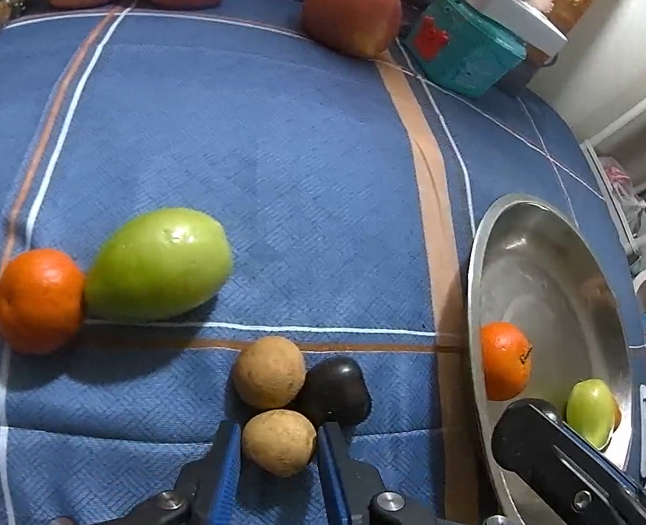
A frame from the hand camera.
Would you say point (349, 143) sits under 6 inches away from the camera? nope
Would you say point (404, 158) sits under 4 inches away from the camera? nope
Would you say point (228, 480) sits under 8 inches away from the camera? yep
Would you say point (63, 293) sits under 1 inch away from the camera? nope
